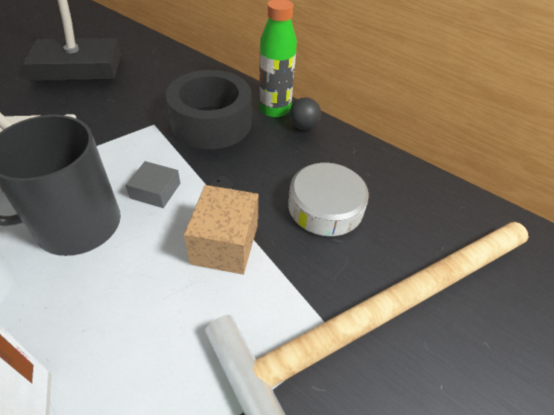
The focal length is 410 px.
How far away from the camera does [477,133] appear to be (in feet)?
2.316

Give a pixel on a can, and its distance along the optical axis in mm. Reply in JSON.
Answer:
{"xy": [327, 199], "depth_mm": 432}

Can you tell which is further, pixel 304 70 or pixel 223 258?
pixel 304 70

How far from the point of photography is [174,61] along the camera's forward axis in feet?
2.164

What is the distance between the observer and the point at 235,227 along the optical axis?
1.244 feet

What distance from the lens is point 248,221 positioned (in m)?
0.385

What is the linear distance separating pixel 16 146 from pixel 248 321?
272mm

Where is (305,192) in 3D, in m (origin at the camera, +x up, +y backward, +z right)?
(0.016, -0.437, 0.030)

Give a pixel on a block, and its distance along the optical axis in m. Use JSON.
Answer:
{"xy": [153, 184], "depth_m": 0.449}

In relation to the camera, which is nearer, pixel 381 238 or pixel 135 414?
pixel 135 414

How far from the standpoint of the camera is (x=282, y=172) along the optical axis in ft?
1.659

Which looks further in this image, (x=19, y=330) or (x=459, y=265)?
(x=459, y=265)

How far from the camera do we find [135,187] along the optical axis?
1.460 feet

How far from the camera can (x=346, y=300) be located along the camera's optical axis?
39.5 centimetres

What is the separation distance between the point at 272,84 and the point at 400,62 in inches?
11.69

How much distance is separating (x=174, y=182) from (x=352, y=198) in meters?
0.199

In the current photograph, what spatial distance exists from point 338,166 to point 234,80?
0.194 m

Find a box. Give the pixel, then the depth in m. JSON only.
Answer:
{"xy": [222, 229], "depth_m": 0.377}

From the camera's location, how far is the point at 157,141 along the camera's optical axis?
53.0 cm

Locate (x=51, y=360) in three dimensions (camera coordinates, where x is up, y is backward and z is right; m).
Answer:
(-0.128, -0.343, -0.188)
